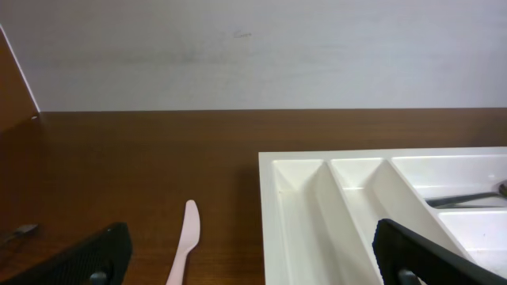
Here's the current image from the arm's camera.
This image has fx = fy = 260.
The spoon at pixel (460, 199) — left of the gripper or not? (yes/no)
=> no
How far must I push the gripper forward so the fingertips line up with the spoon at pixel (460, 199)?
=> ~210 mm
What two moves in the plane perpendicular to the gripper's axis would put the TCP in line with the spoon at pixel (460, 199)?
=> right: 283 mm, down: 150 mm
